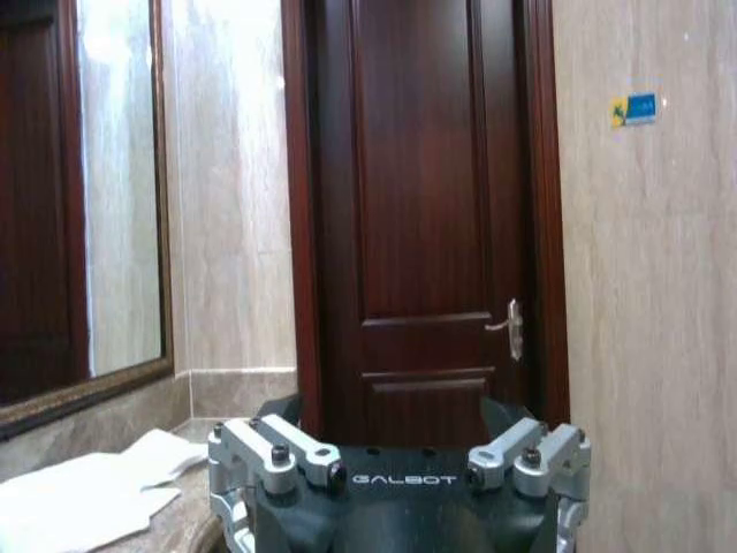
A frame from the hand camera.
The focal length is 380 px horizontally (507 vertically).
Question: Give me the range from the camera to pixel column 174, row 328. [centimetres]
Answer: The depth is 121 centimetres.

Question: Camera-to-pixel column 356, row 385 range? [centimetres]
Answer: Its depth is about 130 centimetres.

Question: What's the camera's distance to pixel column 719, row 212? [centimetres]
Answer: Approximately 108 centimetres.

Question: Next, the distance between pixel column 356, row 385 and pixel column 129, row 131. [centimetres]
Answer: My estimate is 102 centimetres.

